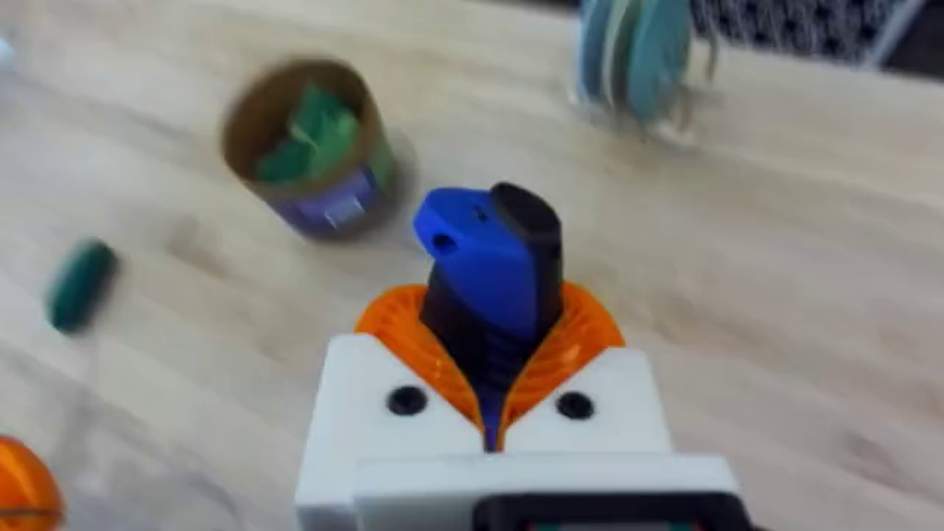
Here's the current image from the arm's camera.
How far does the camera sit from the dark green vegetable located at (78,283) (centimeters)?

51.3 cm.

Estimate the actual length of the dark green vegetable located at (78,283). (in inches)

3.6 in.

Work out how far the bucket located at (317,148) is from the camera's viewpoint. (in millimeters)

452 mm.

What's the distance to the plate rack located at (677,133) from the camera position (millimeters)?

503 mm.

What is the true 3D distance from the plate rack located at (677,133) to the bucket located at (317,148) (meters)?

0.325 m.

